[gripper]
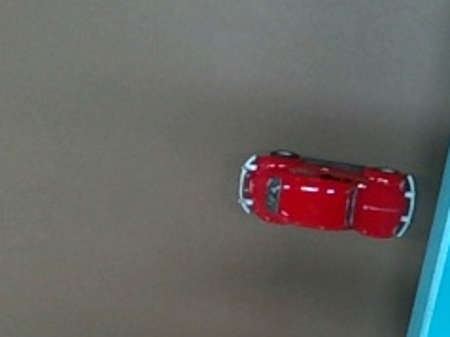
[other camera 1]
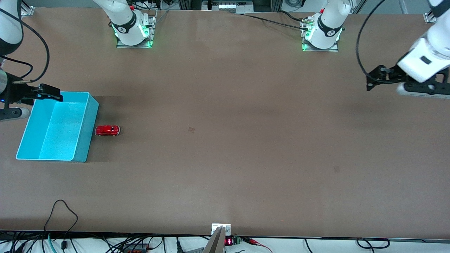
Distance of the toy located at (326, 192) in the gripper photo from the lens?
about 461 millimetres
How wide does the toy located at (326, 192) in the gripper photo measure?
about 46 millimetres
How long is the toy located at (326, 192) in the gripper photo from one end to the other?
about 115 millimetres
